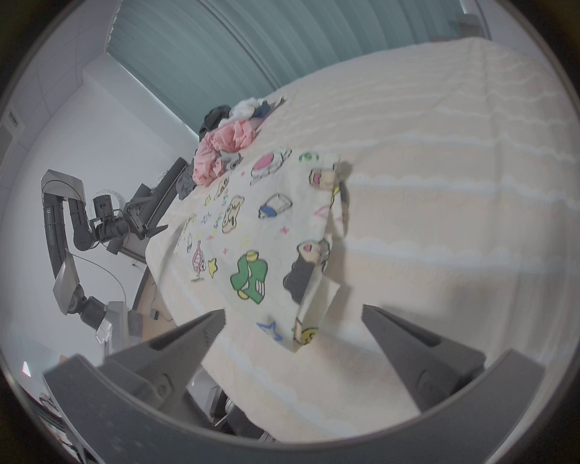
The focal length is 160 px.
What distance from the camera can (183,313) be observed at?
0.777ft

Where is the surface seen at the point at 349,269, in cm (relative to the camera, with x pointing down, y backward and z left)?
(3.3, -13.3, -5.3)

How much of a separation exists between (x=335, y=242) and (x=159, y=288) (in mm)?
500

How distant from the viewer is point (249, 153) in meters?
0.425

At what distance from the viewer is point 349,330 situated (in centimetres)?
10.8

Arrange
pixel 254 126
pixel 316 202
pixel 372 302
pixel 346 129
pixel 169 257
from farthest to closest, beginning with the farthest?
pixel 254 126 > pixel 169 257 > pixel 346 129 > pixel 316 202 > pixel 372 302

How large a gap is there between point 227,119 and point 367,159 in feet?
1.855

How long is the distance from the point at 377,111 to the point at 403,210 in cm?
21.9

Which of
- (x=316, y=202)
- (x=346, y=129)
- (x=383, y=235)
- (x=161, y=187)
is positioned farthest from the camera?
(x=161, y=187)

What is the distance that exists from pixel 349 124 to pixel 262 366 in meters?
0.371

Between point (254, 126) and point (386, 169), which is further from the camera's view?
point (254, 126)

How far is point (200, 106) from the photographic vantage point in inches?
59.47

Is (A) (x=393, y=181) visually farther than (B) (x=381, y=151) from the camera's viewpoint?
No

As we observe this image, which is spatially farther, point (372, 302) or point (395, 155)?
point (395, 155)

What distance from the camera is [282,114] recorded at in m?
0.477

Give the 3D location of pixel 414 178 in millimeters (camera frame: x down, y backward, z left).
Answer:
(-57, -133, -132)

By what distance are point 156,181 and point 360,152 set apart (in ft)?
8.860

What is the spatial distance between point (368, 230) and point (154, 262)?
0.720 m

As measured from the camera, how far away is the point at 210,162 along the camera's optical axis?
452 millimetres

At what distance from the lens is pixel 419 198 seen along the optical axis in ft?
0.404

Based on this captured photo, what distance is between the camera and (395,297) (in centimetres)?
10.2

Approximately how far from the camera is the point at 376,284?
115 millimetres

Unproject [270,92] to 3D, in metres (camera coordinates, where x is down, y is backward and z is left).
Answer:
(-1.393, -1.231, 0.189)
